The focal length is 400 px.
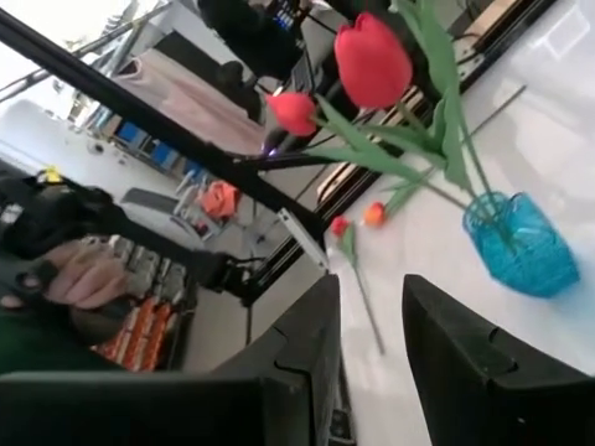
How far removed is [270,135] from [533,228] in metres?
1.01

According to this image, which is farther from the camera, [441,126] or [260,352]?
[441,126]

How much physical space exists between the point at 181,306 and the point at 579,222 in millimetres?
4378

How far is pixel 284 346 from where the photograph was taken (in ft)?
0.22

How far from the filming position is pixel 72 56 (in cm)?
63.3

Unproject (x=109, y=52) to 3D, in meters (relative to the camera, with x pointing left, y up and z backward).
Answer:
(2.046, 1.867, -4.563)

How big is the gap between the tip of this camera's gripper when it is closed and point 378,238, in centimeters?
58.6

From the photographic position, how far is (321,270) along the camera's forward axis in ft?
2.57

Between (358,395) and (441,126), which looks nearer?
(441,126)

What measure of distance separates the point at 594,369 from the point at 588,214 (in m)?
0.16

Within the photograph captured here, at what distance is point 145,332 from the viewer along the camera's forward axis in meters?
3.96

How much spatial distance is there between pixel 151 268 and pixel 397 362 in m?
4.44

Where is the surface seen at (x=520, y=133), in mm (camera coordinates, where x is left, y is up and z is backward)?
(-309, 125, -529)

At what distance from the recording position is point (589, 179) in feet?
1.34

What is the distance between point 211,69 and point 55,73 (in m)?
4.88

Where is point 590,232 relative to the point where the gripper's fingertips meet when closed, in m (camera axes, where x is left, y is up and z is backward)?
(-0.279, 0.010, -0.273)

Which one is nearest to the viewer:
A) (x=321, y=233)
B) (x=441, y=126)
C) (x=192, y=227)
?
(x=441, y=126)

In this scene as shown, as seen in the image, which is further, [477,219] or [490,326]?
[477,219]

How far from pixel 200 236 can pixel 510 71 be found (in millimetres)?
2967

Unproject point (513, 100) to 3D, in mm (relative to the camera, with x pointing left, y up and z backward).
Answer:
(-324, 183, -572)

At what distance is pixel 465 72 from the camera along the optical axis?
0.69m

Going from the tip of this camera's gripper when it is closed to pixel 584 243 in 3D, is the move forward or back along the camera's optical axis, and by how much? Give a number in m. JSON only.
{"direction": "forward", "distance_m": 0.272}

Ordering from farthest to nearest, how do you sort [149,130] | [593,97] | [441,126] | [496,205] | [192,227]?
1. [192,227]
2. [149,130]
3. [593,97]
4. [496,205]
5. [441,126]

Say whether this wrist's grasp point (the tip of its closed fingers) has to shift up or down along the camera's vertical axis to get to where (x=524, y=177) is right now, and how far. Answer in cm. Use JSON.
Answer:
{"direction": "up", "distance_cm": 7.7}

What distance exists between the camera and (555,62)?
540mm

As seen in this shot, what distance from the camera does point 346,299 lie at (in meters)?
0.67

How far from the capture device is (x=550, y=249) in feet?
1.08
